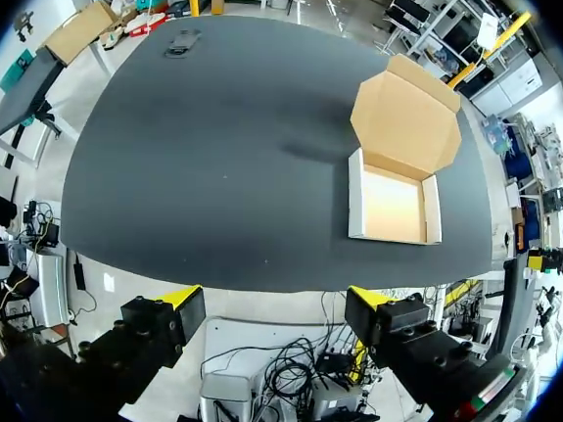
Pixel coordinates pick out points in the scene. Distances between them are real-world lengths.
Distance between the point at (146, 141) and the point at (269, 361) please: 102.8 cm
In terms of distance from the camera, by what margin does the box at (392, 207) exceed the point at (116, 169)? 7.4 cm
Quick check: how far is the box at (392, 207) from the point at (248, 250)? 26.1 cm
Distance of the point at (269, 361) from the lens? 81.8 cm
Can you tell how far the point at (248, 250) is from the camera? 28.3 cm
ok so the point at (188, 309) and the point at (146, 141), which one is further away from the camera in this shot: the point at (146, 141)
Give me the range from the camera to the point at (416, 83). 23.4 cm
